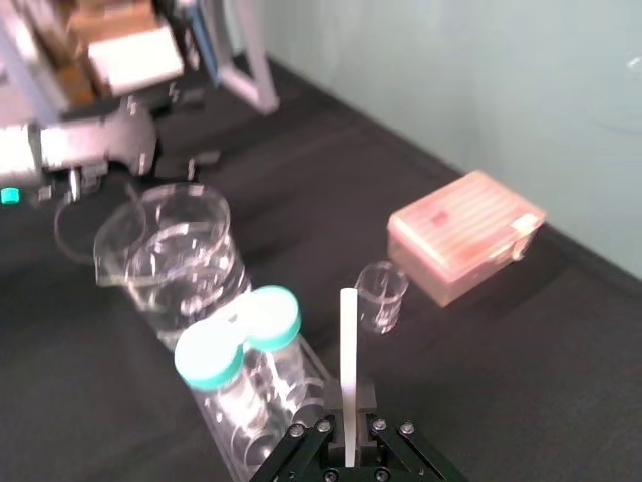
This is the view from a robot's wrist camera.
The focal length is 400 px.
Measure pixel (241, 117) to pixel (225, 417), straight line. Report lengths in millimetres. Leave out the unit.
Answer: 480
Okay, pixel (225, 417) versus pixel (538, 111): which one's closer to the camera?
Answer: pixel (225, 417)
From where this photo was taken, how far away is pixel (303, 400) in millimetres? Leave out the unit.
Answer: 278
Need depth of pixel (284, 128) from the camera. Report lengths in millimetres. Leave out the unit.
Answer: 581
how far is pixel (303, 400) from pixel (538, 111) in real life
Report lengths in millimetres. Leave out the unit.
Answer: 630
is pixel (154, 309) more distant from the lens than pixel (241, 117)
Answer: No.
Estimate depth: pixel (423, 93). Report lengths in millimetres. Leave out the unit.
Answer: 852
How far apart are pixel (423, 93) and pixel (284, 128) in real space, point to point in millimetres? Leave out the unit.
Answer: 415
